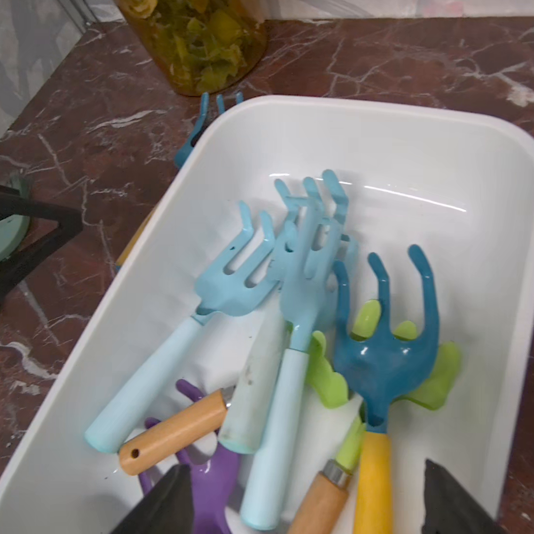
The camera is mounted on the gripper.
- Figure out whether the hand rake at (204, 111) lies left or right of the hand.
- Left.
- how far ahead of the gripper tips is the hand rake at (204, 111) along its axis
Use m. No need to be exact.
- 0.36 m.
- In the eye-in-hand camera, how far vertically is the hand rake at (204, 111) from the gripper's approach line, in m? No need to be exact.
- 0.09 m up.
